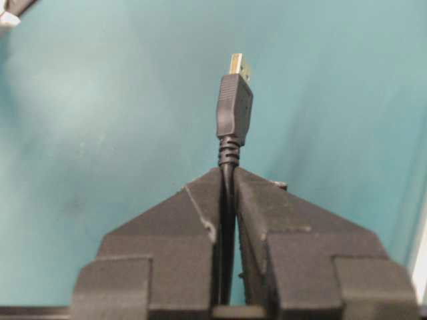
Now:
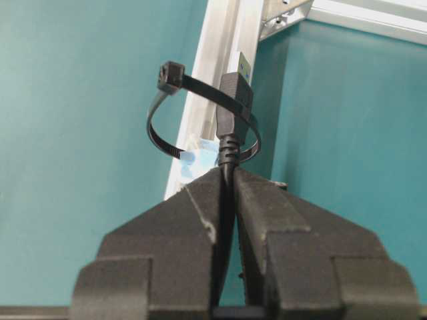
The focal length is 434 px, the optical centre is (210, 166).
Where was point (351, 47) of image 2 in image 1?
out of view
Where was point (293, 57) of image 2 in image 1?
out of view
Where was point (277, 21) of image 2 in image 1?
out of view
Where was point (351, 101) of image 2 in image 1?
out of view
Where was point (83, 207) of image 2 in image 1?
out of view
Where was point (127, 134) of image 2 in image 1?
hidden
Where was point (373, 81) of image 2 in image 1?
out of view
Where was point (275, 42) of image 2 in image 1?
out of view
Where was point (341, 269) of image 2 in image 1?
on the gripper
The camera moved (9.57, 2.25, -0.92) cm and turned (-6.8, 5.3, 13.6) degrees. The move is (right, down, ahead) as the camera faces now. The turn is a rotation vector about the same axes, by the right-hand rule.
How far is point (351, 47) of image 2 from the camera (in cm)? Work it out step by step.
Match in image 1: out of view, so can't triangulate
Estimated depth ~ 25.9 cm
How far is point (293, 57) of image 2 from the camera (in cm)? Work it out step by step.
Match in image 1: out of view, so can't triangulate
Estimated depth ~ 25.1 cm
